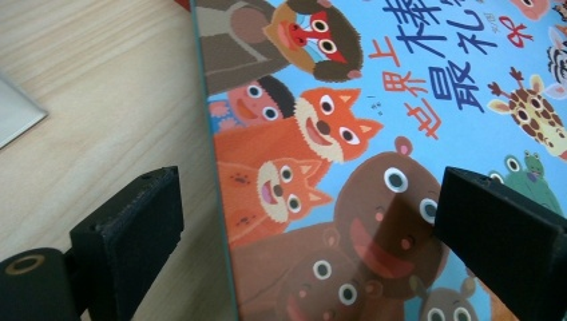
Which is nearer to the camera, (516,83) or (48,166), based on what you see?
(48,166)

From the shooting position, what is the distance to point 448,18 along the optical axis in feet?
0.49

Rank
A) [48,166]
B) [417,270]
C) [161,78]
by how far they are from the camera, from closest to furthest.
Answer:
[417,270]
[48,166]
[161,78]

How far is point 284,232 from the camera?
7.8 cm

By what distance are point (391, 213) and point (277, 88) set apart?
0.05m

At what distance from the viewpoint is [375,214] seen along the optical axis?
3.44 inches

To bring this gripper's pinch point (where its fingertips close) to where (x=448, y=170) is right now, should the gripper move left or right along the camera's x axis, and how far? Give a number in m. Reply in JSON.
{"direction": "right", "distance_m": 0.038}

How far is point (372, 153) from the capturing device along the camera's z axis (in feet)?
0.31

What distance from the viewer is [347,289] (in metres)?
0.08

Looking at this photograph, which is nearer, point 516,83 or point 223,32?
point 223,32

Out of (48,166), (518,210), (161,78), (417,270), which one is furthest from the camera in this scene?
(161,78)

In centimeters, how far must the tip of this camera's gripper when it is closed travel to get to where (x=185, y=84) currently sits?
7.5

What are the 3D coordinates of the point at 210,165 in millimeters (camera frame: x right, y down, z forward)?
(-32, 2, 126)

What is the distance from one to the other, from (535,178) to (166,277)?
147 mm

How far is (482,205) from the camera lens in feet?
0.24

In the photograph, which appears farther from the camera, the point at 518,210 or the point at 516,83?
the point at 516,83

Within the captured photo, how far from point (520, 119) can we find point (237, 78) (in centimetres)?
12.6

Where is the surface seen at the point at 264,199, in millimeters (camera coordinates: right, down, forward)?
(-5, 11, 80)

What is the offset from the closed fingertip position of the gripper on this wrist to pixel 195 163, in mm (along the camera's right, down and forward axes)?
(-47, -6, 11)

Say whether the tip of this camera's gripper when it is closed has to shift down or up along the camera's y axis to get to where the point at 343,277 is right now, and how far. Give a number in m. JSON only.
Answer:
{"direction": "down", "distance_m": 0.024}

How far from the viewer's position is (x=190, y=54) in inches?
5.66

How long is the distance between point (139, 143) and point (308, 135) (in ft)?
0.24

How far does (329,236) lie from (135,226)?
0.162 ft

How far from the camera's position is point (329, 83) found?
0.333ft

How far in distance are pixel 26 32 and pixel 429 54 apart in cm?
17.7

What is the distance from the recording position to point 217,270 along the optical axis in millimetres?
112

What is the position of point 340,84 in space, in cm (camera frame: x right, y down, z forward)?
(2.0, -2.7, 10.3)
